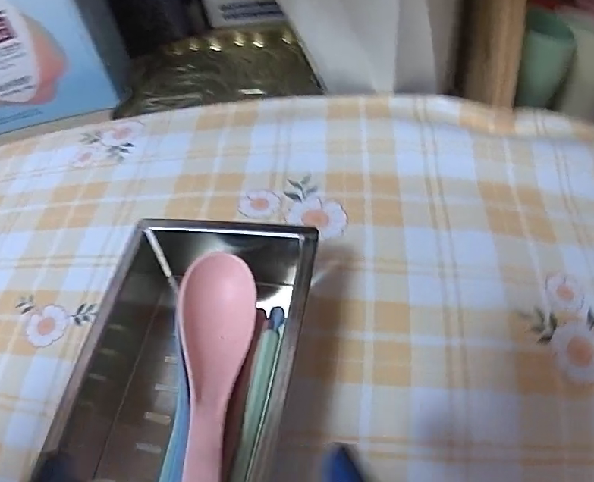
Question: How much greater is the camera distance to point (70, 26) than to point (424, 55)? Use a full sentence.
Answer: The range offset of point (70, 26) beyond point (424, 55) is 5.4 centimeters.

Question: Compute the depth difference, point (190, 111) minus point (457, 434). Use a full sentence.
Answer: The additional distance from the camera to point (190, 111), beyond point (457, 434), is 19.4 centimeters.

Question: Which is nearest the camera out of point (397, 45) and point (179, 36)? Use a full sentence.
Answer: For point (397, 45) versus point (179, 36), closer to the camera is point (397, 45).

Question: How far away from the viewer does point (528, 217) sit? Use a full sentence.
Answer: The distance between the camera and point (528, 217) comes out to 28.6 centimeters.

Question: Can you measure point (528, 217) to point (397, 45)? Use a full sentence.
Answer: The distance separating point (528, 217) and point (397, 45) is roughly 15.2 centimeters.

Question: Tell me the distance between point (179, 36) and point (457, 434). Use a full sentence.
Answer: The Euclidean distance from point (179, 36) to point (457, 434) measures 53.9 centimeters.

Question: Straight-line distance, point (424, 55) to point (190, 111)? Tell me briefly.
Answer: Straight-line distance, point (424, 55) to point (190, 111): 20.0 centimeters.

